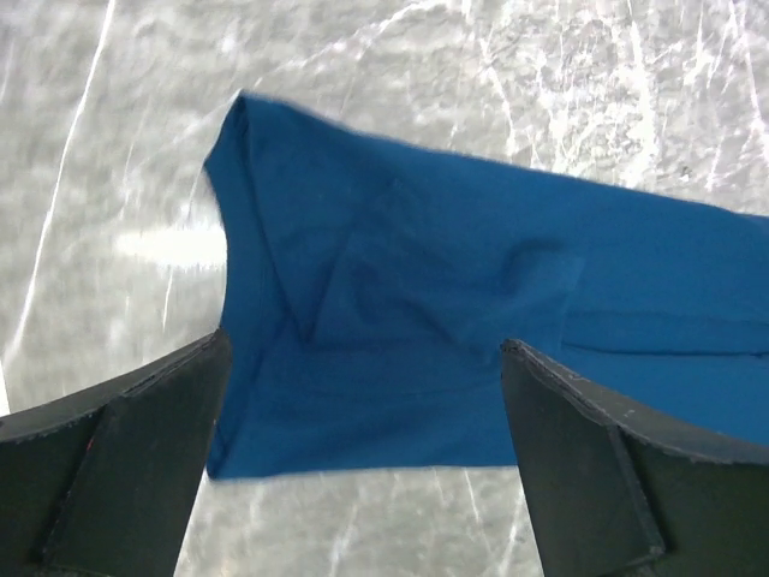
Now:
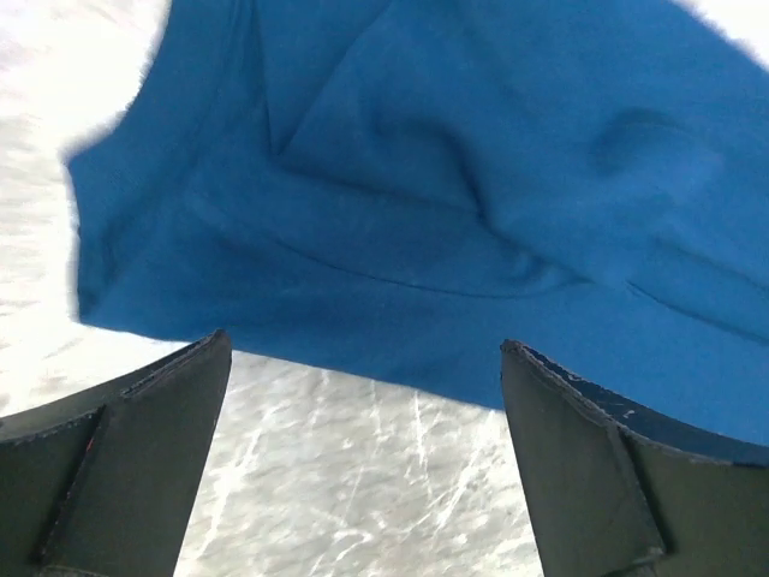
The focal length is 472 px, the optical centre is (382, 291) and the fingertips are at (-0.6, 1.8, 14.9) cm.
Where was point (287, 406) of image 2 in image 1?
[374, 485]
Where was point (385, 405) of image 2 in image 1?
[443, 476]
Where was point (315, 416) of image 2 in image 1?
[395, 490]
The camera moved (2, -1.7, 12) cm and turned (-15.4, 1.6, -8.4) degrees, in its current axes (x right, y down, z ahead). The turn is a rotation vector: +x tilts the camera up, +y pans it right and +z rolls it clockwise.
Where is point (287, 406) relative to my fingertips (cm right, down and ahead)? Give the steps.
Same point in image 1: (374, 485)
Lens distortion: small
Corrected for the turn = (374, 485) rotated by (15.4, -1.6, 8.4) degrees = (344, 345)
Disparity in y = 345 - 406 = -61 px
Pixels from centre = 345 - 291 = 54 px
Depth = (focal length × move down - pixels from centre × move ahead) / disparity = (472 × (-1.7) - 54 × 12) / (-61) = (-802.4 - 648) / (-61) = -1450.4 / (-61) = 23.8 cm
Right of the camera = (x - centre x) × depth / focal length = (287 - 382) × 23.8 / 472 = -4.8 cm
Down from the camera = (y - centre y) × depth / focal length = (406 - 291) × 23.8 / 472 = 5.8 cm
Offset = (right, down, depth) - fingertips = (-4.8, 5.8, 23.8) - (-0.6, 1.8, 14.9) = (-4.2, 4.0, 8.9) cm
Is that point where the fingertips would close? no
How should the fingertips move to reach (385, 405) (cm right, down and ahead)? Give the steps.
Same point in image 1: (443, 476)
Lens distortion: small
Corrected for the turn = (443, 476) rotated by (15.4, -1.6, 8.4) degrees = (409, 346)
Disparity in y = 346 - 405 = -59 px
Pixels from centre = 346 - 291 = 55 px
Depth = (focal length × move down - pixels from centre × move ahead) / disparity = (472 × (-1.7) - 55 × 12) / (-59) = (-802.4 - 660) / (-59) = -1462.4 / (-59) = 24.8 cm
Right of the camera = (x - centre x) × depth / focal length = (385 - 382) × 24.8 / 472 = 0.2 cm
Down from the camera = (y - centre y) × depth / focal length = (405 - 291) × 24.8 / 472 = 6.0 cm
Offset = (right, down, depth) - fingertips = (0.2, 6.0, 24.8) - (-0.6, 1.8, 14.9) = (0.8, 4.2, 9.9) cm
Is that point where the fingertips would close? no
